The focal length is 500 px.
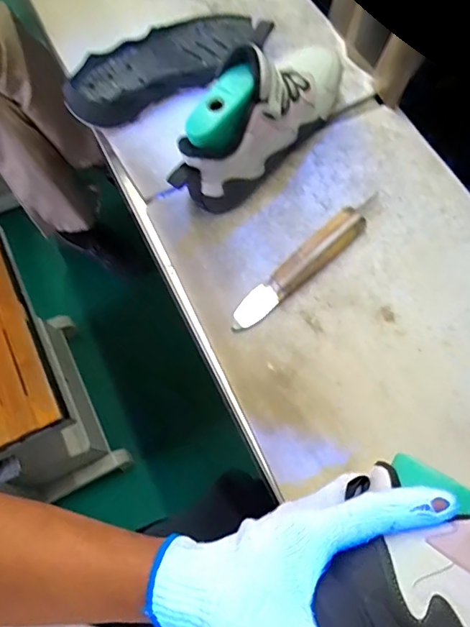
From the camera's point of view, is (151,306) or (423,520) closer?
(423,520)

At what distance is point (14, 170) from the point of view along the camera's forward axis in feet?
3.512

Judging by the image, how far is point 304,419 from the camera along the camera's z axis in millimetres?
423

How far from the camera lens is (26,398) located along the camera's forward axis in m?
0.692

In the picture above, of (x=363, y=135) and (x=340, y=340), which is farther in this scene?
(x=363, y=135)

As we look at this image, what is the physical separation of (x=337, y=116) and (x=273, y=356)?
0.288 meters

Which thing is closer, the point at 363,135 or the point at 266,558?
the point at 266,558

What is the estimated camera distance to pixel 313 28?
60.4 centimetres

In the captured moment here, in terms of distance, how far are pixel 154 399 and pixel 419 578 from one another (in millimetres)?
994

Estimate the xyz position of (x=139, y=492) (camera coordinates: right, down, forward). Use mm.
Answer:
(-215, 404, 1135)

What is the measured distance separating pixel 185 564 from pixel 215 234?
0.297 metres

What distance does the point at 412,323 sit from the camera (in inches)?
17.72

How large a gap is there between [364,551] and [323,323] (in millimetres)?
199

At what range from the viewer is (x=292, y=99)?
46.8 centimetres

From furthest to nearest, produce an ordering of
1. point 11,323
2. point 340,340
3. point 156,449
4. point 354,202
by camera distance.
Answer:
point 156,449, point 11,323, point 354,202, point 340,340

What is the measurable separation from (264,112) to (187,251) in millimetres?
145

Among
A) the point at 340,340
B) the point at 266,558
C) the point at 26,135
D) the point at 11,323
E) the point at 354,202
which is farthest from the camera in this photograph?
the point at 26,135

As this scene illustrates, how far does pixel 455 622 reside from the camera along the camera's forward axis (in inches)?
11.42

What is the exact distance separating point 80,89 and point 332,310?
1.164 ft

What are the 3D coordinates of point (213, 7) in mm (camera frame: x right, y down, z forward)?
(-27, -376, 617)

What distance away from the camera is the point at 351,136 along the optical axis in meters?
0.537

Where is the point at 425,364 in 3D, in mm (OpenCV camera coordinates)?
(165, 44, 435)

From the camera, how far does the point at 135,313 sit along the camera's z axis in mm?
1297
